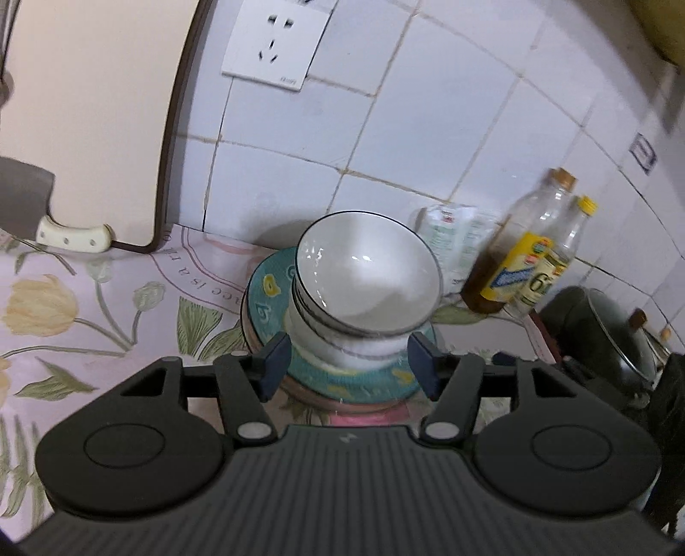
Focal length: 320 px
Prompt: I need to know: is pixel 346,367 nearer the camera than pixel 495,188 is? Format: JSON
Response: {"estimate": true}

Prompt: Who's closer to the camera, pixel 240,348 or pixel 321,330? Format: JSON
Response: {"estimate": "pixel 321,330"}

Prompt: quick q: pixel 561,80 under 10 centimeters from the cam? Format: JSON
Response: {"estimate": false}

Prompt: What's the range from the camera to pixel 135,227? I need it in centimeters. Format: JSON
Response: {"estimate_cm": 29.6}

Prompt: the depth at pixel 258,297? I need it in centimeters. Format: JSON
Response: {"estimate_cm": 29.0}

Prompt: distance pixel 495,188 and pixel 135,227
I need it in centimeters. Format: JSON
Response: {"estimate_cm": 46.3}

